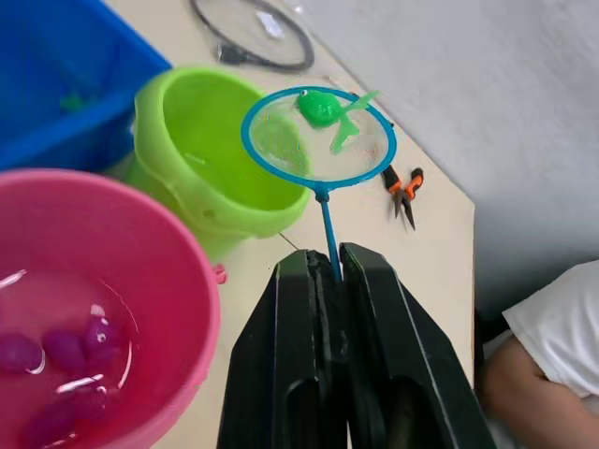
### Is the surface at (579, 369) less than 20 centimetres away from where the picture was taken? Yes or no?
no

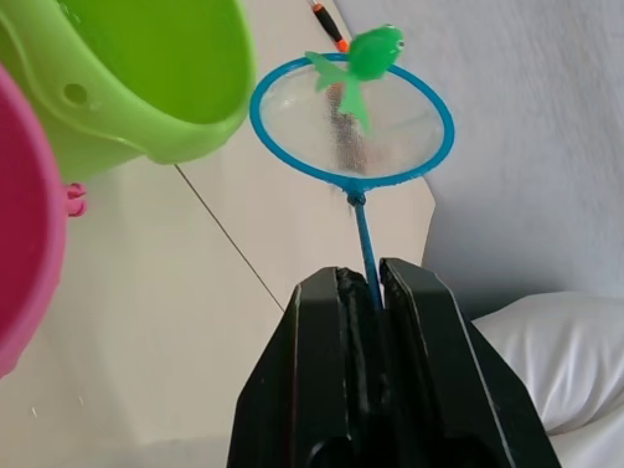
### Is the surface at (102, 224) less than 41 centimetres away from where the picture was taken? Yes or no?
yes

